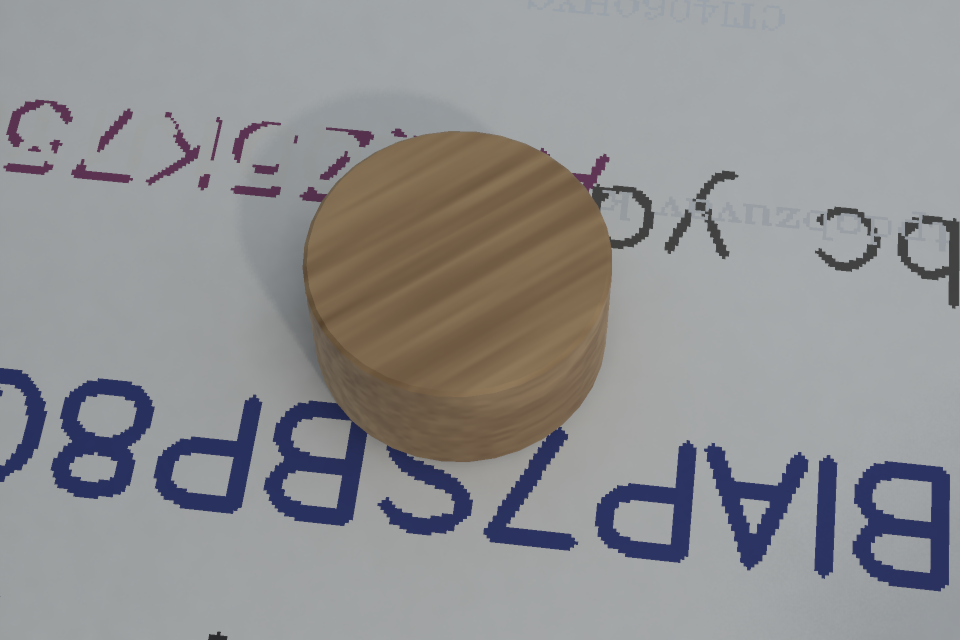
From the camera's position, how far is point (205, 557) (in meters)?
0.361

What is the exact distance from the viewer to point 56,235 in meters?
0.394

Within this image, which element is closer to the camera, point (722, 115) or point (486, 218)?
point (486, 218)

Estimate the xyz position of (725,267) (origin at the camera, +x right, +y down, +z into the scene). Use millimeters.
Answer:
(47, -10, 389)

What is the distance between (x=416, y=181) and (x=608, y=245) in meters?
0.037

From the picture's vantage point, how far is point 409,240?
0.360 m

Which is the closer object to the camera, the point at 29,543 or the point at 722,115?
the point at 29,543

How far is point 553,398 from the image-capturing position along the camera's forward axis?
1.179 feet

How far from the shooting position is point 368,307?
35.4cm

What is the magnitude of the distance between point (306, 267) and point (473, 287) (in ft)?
0.098

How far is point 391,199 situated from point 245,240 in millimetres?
42

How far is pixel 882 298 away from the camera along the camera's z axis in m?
0.385

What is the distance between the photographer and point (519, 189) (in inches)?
14.38

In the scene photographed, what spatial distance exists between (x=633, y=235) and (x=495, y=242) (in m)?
0.043

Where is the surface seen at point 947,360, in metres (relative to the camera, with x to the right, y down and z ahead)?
(0.088, 0.008, 0.379)

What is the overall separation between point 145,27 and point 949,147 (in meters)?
0.166

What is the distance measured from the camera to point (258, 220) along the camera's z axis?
15.57 inches

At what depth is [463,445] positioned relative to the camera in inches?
14.27

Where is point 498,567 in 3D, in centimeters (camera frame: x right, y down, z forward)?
(0.3, 4.4, 35.9)

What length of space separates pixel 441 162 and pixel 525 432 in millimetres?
52
